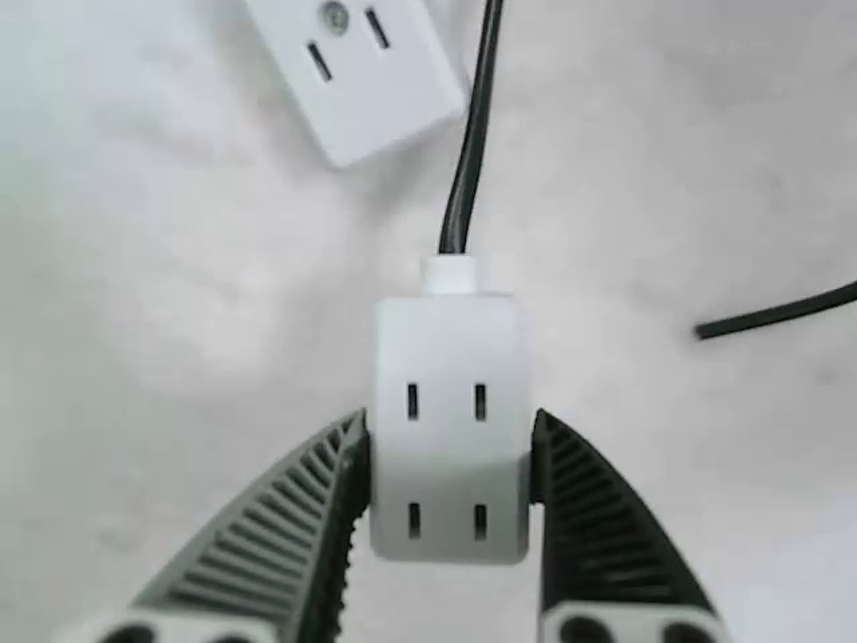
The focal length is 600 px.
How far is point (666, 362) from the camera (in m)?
0.160
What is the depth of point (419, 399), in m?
0.112
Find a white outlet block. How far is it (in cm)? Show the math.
Position in the image: (447, 382)
Edge pixels: (450, 294), (450, 561)
Apparent size = 561 - 294 = 267 px
Physical size ≈ 4.9 cm
Distance from the camera = focal length × physical size / apparent size = 600 × 4.9 / 267 = 11.0 cm
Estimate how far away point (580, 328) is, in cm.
15.6
